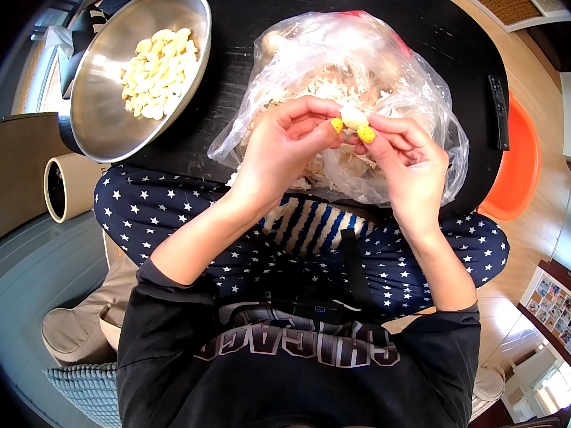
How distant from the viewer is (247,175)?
177 millimetres

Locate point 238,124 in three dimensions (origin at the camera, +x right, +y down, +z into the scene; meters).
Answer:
(-0.042, -0.078, 0.177)

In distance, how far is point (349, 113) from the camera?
158 millimetres

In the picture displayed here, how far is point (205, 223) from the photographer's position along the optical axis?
0.200 m

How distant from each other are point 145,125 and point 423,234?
39.2cm

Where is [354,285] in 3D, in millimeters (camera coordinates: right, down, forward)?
(119, 125, 357)

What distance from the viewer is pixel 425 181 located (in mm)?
154

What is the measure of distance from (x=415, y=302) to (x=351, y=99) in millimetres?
344

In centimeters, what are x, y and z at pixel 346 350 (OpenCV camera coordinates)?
(6.9, 16.1, 21.5)

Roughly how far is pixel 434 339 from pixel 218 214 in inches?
11.79

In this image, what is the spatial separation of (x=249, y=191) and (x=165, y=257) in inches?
5.78

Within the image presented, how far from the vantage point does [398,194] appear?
0.538ft

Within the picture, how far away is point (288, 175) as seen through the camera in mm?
171

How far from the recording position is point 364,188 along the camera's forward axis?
24.2 cm

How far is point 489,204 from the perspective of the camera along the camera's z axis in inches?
15.89

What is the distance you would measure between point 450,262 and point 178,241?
0.304m

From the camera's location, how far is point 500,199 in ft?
1.363

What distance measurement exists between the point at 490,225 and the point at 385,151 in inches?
11.43
